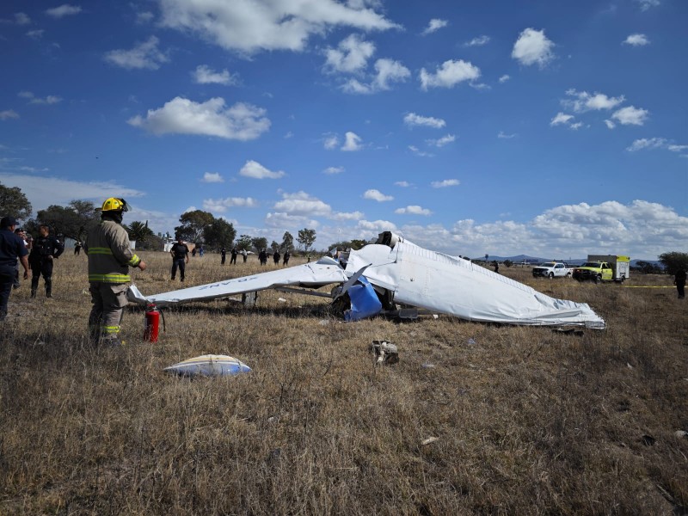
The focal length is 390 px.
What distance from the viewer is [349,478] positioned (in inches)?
96.0

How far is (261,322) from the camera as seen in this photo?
7102 mm

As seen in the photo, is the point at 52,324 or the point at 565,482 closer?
the point at 565,482

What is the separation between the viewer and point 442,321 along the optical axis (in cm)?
837

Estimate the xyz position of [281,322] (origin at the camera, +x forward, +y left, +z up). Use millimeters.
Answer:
(7145, 1131, -1178)

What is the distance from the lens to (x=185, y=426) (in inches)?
113

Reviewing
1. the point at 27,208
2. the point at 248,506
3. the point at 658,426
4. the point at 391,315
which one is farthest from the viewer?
the point at 27,208

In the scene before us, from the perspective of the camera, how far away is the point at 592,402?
404 centimetres

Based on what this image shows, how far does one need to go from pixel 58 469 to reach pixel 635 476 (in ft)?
12.3

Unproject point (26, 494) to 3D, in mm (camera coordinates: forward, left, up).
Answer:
(2094, 1690, -1260)

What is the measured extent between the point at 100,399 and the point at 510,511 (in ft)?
10.2

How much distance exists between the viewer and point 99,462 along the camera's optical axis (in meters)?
2.49

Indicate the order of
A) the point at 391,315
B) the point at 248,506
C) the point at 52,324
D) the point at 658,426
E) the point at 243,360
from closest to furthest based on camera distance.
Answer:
the point at 248,506 → the point at 658,426 → the point at 243,360 → the point at 52,324 → the point at 391,315

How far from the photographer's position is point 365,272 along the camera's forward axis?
8.45 m

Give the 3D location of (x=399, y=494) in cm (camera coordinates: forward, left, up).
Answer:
(234, -33, -141)

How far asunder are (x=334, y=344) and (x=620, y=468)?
3.74 metres

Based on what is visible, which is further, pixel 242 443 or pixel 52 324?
pixel 52 324

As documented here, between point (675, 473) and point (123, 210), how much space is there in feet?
19.7

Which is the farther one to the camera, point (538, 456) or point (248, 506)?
point (538, 456)

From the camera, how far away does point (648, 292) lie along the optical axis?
811 inches

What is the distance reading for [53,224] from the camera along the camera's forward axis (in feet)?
181

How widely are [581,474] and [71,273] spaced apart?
15.7 metres

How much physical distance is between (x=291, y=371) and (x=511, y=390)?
7.95 ft
